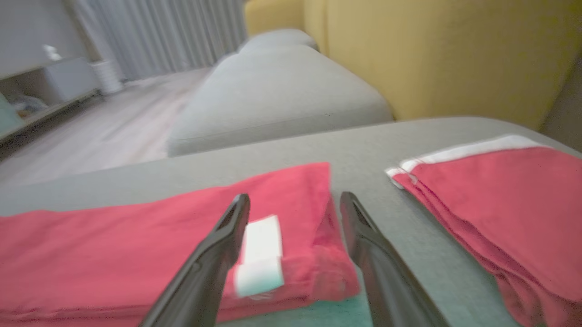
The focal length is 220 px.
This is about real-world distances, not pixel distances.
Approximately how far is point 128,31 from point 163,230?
4.02 meters

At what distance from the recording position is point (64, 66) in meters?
1.96

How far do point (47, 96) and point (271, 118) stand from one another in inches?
104.92

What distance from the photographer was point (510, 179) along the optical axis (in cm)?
16.5

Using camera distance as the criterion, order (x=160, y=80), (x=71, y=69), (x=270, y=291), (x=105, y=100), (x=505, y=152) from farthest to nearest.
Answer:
(x=160, y=80)
(x=105, y=100)
(x=71, y=69)
(x=505, y=152)
(x=270, y=291)

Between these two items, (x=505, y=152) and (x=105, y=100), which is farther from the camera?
(x=105, y=100)

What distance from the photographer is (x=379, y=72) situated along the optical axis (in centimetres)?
61.5

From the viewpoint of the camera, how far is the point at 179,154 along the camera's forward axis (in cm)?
50.8

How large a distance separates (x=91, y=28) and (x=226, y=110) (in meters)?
3.55

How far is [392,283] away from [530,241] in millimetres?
124

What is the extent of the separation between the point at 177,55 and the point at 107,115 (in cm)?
169.0

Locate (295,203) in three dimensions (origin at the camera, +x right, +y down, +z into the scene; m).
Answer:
(0.003, 0.016, 0.166)

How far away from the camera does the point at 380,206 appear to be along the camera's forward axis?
19.8 cm

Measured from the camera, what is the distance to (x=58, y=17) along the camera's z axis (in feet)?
7.35

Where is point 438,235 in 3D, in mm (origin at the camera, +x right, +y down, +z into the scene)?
(112, 41, 168)

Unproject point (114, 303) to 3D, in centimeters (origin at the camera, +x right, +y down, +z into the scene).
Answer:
(-10.8, 7.5, 13.2)

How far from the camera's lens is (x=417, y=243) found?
0.542 ft

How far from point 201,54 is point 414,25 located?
3.45m

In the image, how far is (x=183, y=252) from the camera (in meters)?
0.16

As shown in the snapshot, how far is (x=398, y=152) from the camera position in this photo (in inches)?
10.60

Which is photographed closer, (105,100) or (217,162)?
(217,162)

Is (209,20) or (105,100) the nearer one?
(105,100)

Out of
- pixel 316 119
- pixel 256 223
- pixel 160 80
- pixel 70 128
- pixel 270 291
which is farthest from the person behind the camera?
pixel 160 80
